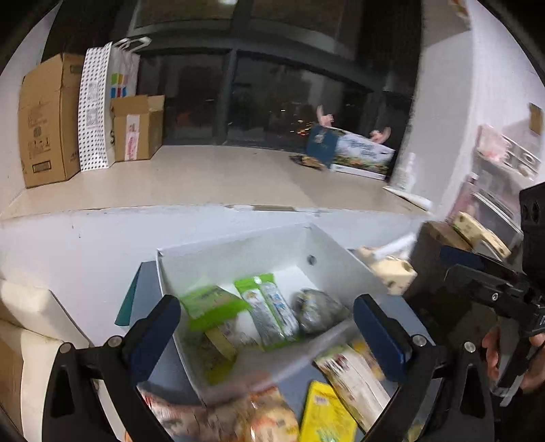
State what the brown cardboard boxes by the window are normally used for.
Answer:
storing or shipping things
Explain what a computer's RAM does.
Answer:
It temporarily holds the data and programs the computer is currently using.
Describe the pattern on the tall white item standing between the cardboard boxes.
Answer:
rows of small dark dots
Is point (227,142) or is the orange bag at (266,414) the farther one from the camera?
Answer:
point (227,142)
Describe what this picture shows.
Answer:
Black gripper jaws reach toward a white open bin holding a few packets, with more colourful packets in front of it and cardboard boxes on a window ledge behind.
